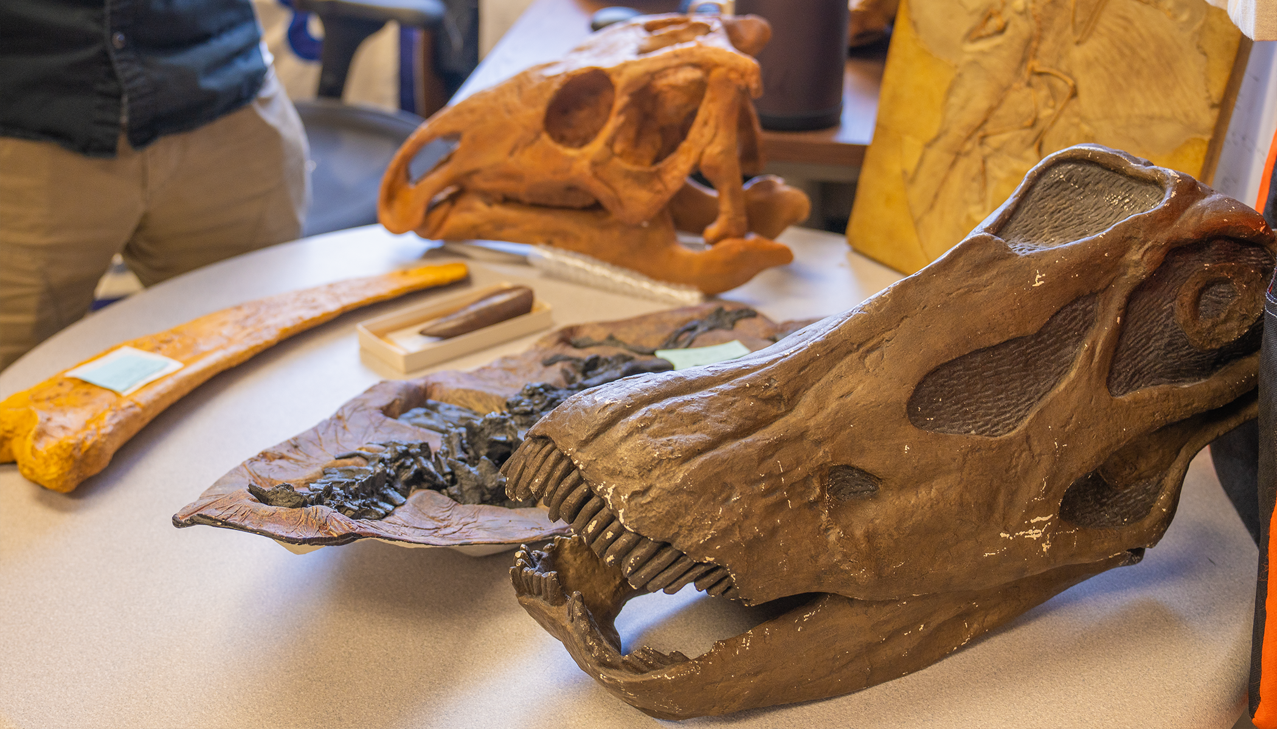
more distant: the dark gray fossil fragment near 455,454 or the row of fossil teeth near 604,525	dark gray fossil fragment
true length of the row of fossil teeth near 604,525 (cm)	18
